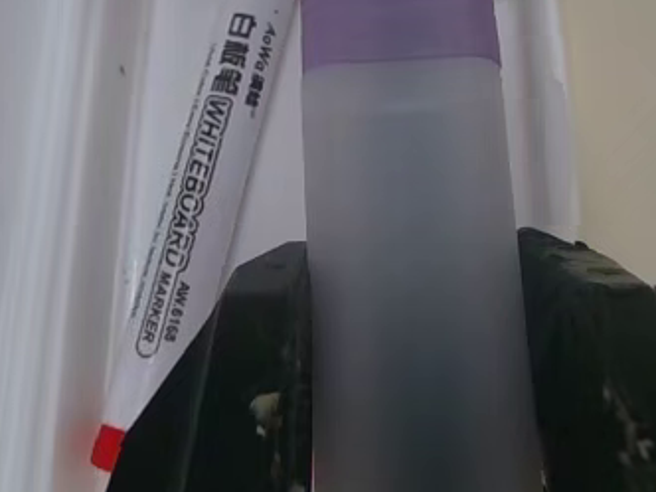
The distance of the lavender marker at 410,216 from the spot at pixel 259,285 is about 18 millimetres.
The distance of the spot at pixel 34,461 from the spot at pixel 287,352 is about 82 millimetres.
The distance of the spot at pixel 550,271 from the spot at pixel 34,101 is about 109 millimetres.
